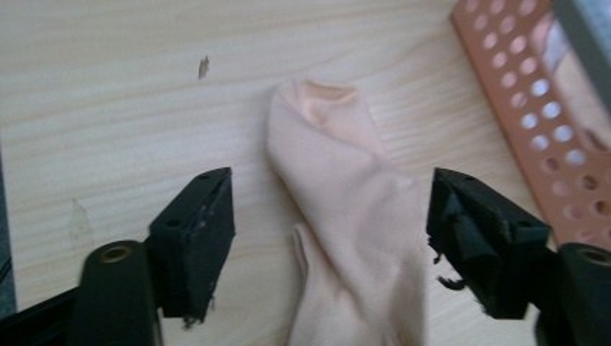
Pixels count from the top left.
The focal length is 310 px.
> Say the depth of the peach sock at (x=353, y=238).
6.8 in
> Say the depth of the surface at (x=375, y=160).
7.4 in
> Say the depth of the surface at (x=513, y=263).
2.7 in
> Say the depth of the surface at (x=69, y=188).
6.4 in
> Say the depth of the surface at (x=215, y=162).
7.1 in
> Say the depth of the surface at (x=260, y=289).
6.5 in
